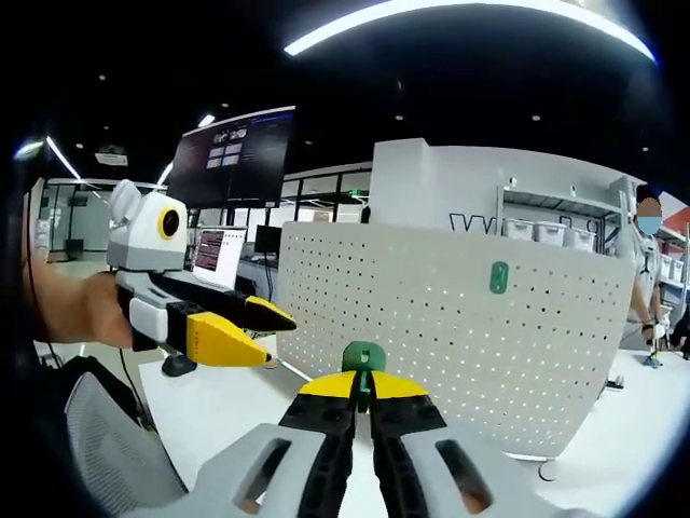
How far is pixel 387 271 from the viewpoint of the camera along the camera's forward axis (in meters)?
0.374

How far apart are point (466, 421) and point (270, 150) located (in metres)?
0.834

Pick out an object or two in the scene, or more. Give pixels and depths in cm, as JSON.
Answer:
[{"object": "white perforated mounting plate", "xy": [453, 336], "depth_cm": 31.1}, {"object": "green hook assembly", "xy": [362, 359], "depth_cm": 12.4}]

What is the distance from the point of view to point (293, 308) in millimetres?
511

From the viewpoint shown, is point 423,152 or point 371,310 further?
point 423,152

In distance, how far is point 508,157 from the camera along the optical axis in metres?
2.148

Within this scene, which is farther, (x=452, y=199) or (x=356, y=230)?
(x=452, y=199)

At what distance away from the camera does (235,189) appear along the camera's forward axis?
0.632 m

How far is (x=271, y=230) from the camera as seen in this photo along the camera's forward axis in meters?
2.727

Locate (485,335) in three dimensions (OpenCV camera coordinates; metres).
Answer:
(0.186, 0.102, 0.283)

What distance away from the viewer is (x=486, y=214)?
7.795ft

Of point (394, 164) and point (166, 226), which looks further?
point (394, 164)

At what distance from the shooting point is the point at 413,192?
106.92 inches

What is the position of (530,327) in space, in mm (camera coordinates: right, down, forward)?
(244, 88, 243)

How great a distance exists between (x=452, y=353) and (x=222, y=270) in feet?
2.531

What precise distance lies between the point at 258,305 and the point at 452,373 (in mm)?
302

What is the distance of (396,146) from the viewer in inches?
110.71

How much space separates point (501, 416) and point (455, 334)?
0.577 feet
